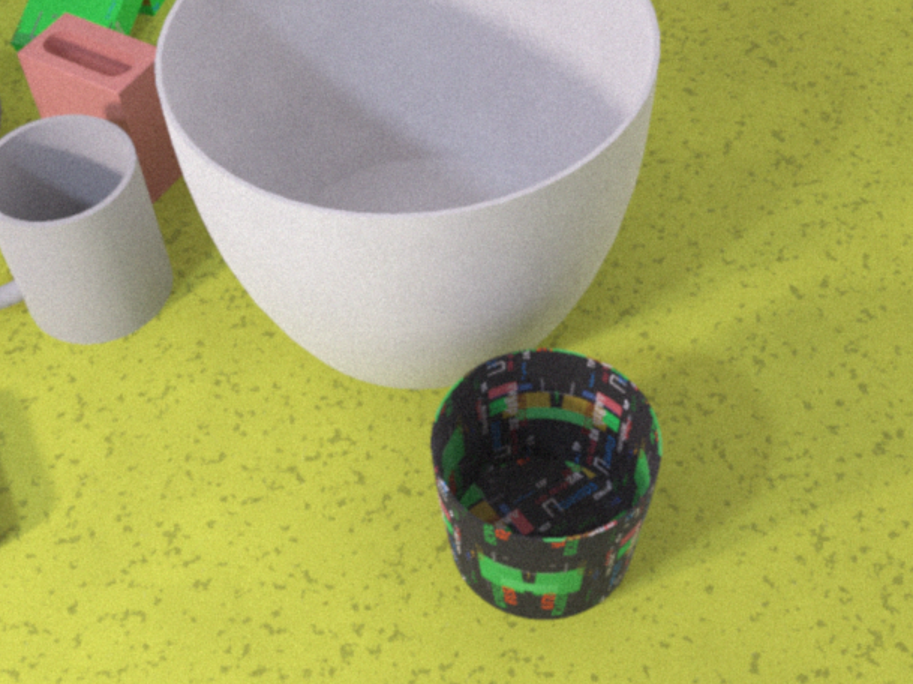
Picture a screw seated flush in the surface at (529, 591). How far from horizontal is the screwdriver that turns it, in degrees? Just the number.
5
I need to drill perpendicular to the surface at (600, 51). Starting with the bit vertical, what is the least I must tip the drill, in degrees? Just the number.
84
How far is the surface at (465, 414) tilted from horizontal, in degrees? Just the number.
87
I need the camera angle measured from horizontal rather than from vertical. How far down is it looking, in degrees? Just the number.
52
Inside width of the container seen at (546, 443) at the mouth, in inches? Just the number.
3.1
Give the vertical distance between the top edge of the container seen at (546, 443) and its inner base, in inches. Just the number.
2.6
